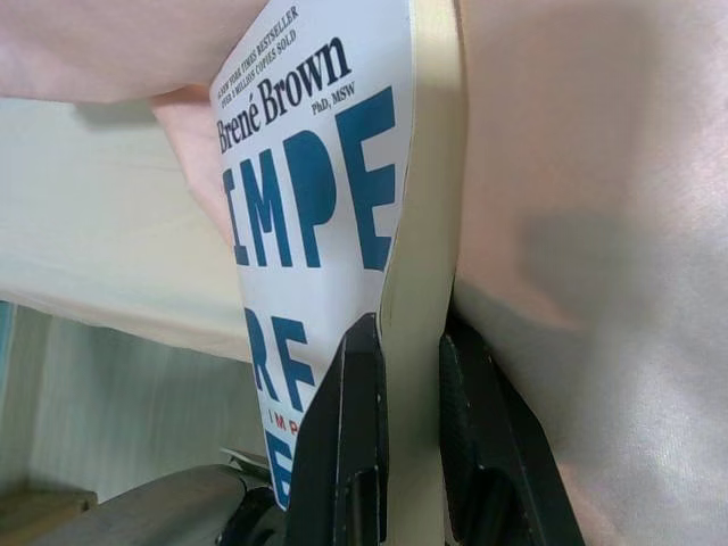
Between pixel column 346, row 470 and the book at column 330, row 217, which is at greater depth? book at column 330, row 217
Check which of pixel column 693, row 151 and pixel column 290, row 295 is farther from the camera. pixel column 290, row 295
Estimate the real-world distance between the book at column 330, row 217 and pixel column 346, row 470. Give it in cm. 6.4
what is distance of pixel column 367, row 412 to the camera
Give it in cm. 7.2
